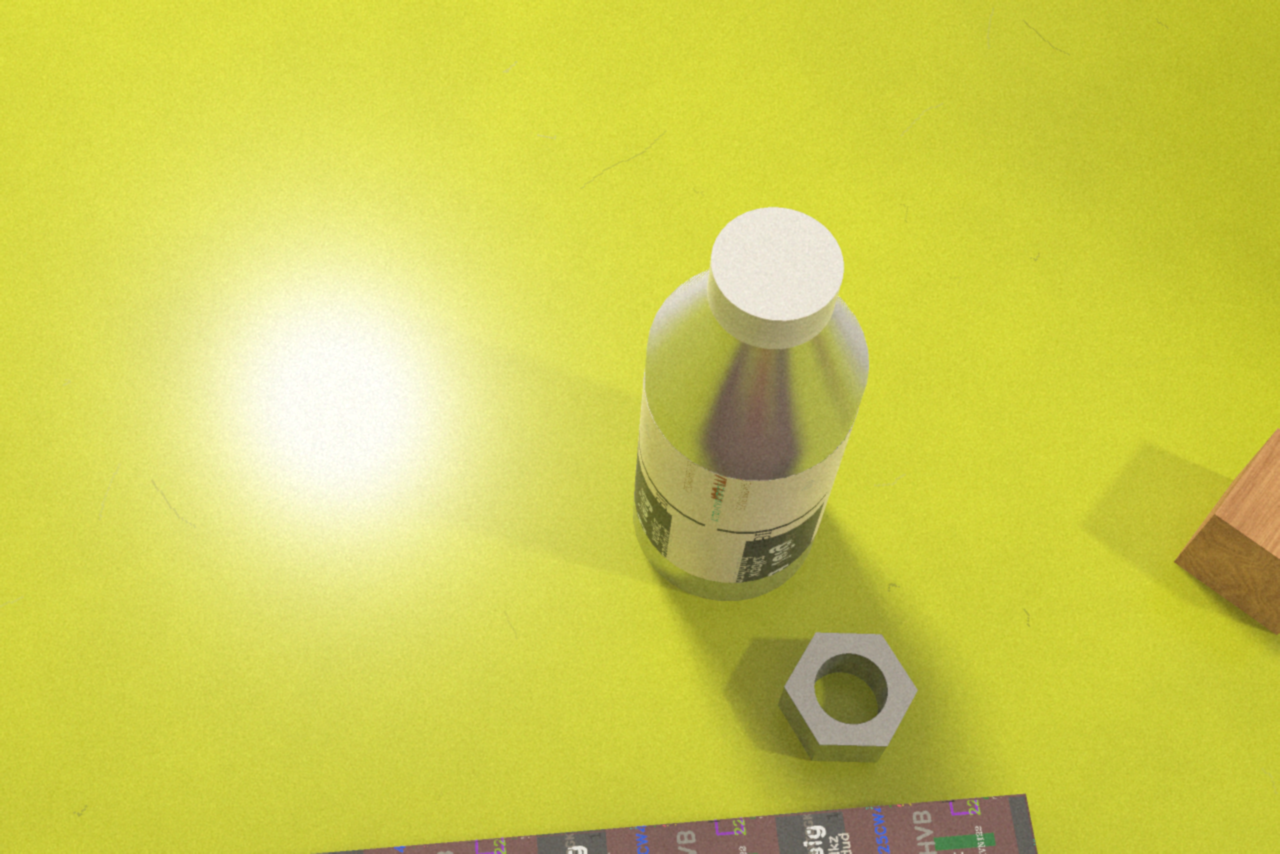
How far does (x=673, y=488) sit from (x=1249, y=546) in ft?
0.547

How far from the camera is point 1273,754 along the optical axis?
1.559 ft

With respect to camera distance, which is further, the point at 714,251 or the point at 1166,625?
the point at 1166,625

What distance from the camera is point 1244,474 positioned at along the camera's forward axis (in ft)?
1.558

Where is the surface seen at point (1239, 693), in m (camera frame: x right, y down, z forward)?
(0.174, 0.077, 0.483)

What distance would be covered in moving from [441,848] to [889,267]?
0.241 m

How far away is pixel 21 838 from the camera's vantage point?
45.1 centimetres

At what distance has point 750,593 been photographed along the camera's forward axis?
0.486 m

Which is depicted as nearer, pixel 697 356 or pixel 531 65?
pixel 697 356

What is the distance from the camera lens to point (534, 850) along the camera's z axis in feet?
1.371

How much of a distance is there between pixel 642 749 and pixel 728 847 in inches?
2.17

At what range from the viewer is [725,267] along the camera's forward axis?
37.5cm

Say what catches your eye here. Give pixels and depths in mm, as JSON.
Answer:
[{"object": "bottle", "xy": [747, 408], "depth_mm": 394}]

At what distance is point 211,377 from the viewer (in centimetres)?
51.6

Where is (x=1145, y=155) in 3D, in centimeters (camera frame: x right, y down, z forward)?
(17.2, -9.3, 56.8)

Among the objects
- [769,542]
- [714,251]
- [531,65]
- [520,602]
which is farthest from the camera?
[531,65]

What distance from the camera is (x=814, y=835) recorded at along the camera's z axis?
0.422 meters

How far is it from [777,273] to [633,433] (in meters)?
0.147
